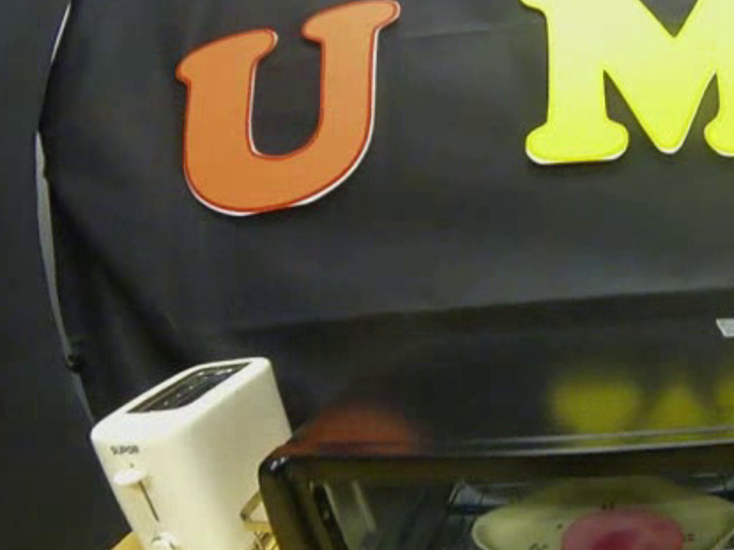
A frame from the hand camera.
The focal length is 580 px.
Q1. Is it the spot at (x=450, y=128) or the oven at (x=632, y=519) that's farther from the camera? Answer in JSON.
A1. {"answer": "spot at (x=450, y=128)"}

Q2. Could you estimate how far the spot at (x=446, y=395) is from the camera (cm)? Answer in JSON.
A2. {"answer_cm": 25.1}

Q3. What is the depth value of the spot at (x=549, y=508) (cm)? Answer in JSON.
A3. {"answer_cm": 30.7}

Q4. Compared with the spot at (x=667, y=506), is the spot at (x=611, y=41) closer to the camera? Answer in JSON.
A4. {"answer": false}

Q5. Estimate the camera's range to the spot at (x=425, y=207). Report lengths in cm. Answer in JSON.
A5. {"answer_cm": 56.0}

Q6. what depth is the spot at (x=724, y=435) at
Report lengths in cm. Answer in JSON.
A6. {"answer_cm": 14.9}

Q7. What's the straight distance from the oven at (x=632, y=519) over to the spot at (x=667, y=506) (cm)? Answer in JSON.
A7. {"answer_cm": 2.5}

